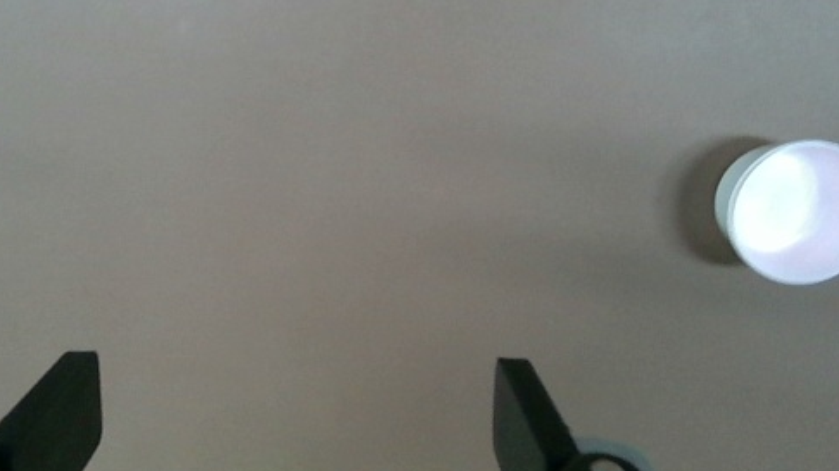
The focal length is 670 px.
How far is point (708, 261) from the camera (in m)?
0.597
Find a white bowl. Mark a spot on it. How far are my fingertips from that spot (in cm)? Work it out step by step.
Where the fingertips would meet: at (298, 396), depth ≈ 16.4 cm
White bowl: at (796, 204), depth ≈ 56.6 cm
Forward = object depth - fingertip depth = 56.6 - 16.4 = 40.2 cm
Right of the fingertips ≈ 40.0 cm
Down from the fingertips ≈ -1.0 cm
Distance = sqrt(forward^2 + right^2 + down^2) = sqrt(40.2^2 + 40.0^2 + (-1.0)^2) = 56.7 cm
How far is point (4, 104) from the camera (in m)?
0.596
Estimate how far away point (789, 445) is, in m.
0.620
